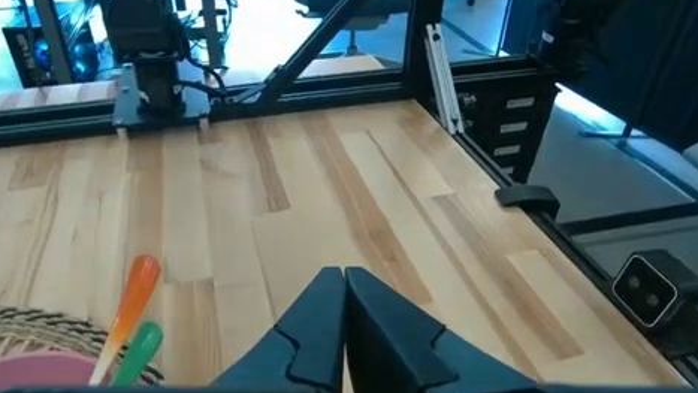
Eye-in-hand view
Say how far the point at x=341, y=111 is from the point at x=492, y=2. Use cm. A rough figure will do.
346 cm
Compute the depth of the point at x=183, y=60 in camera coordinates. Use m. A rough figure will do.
0.61 m
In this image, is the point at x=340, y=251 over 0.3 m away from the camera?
yes
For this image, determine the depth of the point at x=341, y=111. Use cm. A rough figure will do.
70 cm
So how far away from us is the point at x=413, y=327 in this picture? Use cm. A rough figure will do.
8 cm
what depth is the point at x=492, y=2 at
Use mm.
3714 mm
